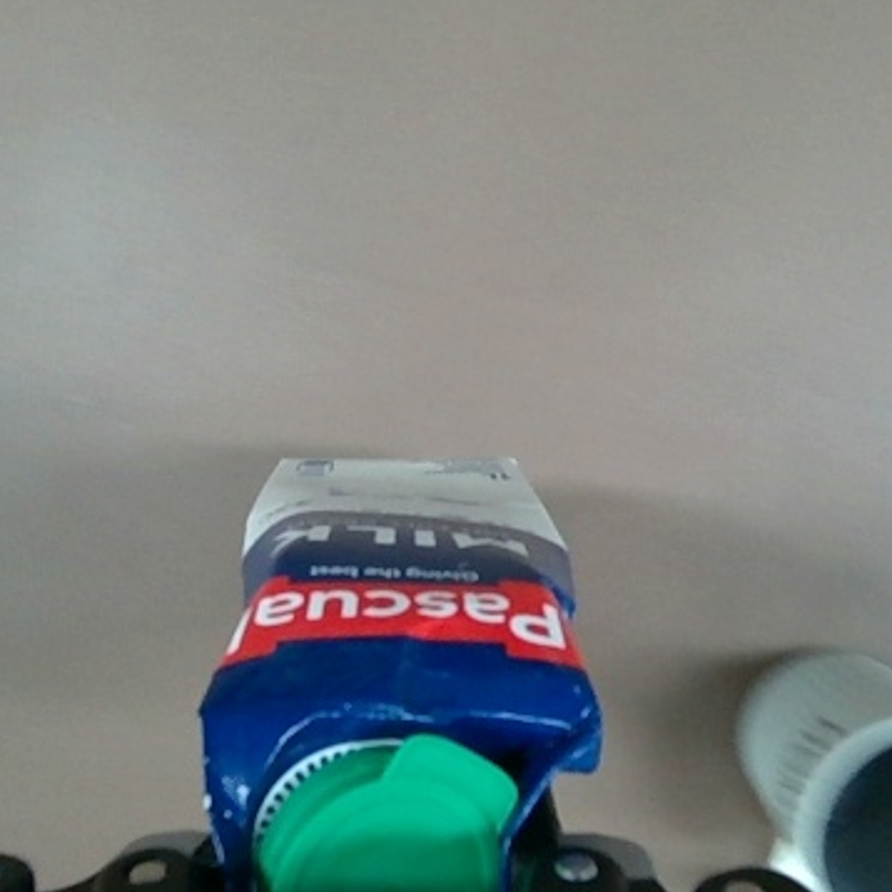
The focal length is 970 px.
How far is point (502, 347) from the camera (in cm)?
40.4
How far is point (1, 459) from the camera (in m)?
0.416
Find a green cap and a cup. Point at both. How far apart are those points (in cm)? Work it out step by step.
Green cap: at (377, 853), depth ≈ 11.0 cm
Cup: at (843, 728), depth ≈ 33.5 cm
Difference across the image ≈ 14.8 cm
Depth difference = 33.5 − 11.0 = 22.5 cm
Distance = √(difference across the image² + depth difference²) = √(14.8² + 22.5²) = 26.9 cm
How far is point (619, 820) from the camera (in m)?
0.418
